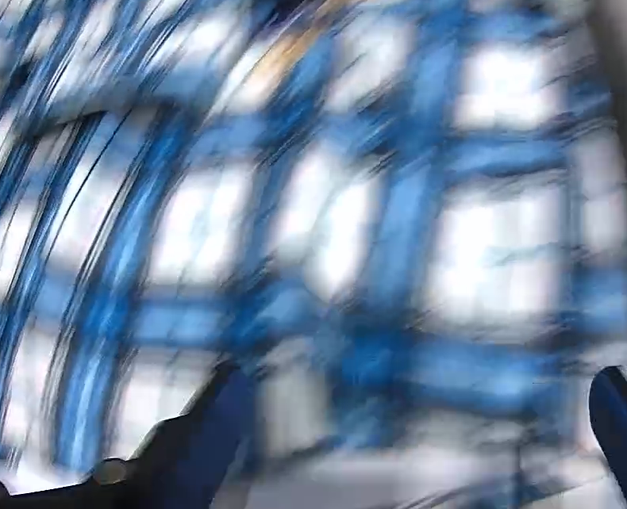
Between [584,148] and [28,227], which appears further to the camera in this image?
[28,227]

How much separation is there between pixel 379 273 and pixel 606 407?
11.4cm

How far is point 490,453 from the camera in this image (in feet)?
0.509

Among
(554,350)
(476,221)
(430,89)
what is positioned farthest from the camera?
(430,89)

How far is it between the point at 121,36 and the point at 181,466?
37.0 centimetres

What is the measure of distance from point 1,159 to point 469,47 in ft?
1.177

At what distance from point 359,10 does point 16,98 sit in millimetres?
322

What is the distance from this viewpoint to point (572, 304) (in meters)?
0.165

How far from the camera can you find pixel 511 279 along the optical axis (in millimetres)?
178

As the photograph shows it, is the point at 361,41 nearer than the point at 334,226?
No

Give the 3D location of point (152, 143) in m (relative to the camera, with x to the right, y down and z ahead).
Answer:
(-0.098, -0.064, 0.277)

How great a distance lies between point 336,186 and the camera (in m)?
0.221

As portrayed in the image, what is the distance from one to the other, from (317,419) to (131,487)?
0.362 ft

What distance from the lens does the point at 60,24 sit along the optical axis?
421 mm

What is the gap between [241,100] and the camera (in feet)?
0.892

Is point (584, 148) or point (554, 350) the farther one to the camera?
point (584, 148)

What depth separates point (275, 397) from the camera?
18.4 cm

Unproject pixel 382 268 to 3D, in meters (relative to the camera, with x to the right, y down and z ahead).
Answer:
(0.028, 0.006, 0.195)

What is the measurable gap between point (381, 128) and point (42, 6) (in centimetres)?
50.1

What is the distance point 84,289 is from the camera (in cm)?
24.0

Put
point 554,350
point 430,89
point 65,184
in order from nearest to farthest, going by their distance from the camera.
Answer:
point 554,350 < point 430,89 < point 65,184

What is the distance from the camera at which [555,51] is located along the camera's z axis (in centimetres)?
22.7

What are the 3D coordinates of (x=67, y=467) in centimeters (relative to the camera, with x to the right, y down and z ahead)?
(-12.0, 9.8, 19.4)
